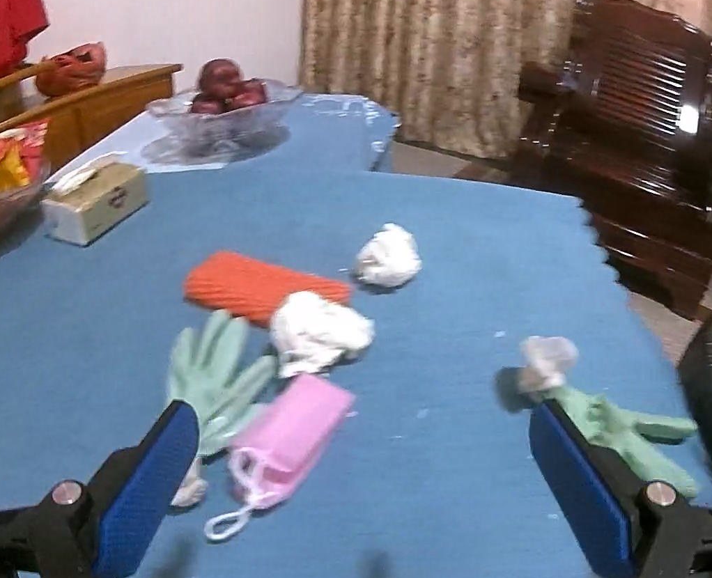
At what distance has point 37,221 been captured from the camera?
48.7cm

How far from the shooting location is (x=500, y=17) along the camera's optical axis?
1749 millimetres

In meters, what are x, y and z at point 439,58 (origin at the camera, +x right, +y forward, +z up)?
(0.442, 2.021, 1.233)

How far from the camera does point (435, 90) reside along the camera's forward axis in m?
2.133

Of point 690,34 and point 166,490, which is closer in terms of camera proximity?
point 166,490

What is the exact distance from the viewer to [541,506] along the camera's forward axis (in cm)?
21.3

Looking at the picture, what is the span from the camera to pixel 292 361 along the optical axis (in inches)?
10.88

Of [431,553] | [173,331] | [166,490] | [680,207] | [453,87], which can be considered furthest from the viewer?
[453,87]

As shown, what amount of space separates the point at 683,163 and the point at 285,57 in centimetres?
221.3

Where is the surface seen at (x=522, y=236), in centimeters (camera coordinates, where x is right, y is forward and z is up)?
(18.9, 46.1, 6.0)

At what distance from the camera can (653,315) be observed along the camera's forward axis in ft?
3.763

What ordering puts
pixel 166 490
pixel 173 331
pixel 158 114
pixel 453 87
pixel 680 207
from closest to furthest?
pixel 166 490 < pixel 173 331 < pixel 158 114 < pixel 680 207 < pixel 453 87

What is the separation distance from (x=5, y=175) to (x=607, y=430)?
2.369ft

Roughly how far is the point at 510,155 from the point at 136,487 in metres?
2.339

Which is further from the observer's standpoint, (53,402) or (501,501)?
(53,402)

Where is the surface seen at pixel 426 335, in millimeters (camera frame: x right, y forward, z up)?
(55, 332, -36)

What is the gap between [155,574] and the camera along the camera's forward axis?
0.569 feet

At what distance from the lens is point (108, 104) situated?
3.655ft

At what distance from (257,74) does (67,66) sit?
1346 millimetres

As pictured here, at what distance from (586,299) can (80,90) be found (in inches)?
55.88

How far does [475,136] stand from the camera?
2166mm

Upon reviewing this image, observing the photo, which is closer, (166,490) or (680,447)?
(166,490)

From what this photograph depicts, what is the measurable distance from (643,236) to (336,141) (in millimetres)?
1038
